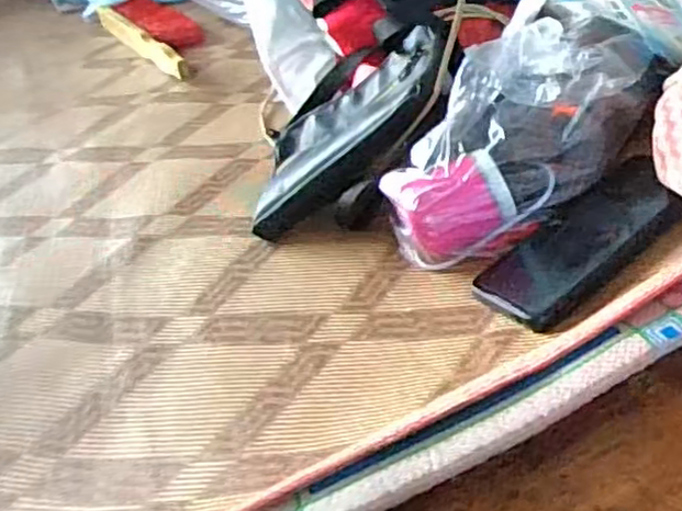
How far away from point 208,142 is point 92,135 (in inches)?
6.55

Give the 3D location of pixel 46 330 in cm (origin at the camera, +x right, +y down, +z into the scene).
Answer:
(-20.2, 4.7, 61.4)

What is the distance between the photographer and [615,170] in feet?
1.64

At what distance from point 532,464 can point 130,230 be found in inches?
17.60

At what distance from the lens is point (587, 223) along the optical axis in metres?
0.50

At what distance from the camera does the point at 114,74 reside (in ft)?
3.38

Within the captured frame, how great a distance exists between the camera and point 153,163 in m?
0.78

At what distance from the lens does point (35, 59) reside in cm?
115.5

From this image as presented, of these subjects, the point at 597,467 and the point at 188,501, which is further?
the point at 188,501

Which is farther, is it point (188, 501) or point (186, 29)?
point (186, 29)

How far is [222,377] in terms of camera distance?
512 millimetres

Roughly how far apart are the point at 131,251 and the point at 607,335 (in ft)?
1.37

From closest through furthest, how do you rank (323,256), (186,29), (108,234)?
(323,256) → (108,234) → (186,29)

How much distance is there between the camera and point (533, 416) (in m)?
0.37

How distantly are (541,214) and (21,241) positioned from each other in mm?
467

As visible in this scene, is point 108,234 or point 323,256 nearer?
point 323,256

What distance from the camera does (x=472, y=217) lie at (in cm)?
49.5

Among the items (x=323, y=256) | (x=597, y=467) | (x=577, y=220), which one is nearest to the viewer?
(x=597, y=467)

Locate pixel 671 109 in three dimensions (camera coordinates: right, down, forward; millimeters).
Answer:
(212, -92, 433)

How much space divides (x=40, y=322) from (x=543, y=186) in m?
0.38

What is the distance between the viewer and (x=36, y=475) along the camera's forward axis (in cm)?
49.2

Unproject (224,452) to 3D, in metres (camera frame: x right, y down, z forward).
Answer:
(-0.056, 0.103, 0.449)

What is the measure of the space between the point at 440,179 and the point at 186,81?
52.1 cm
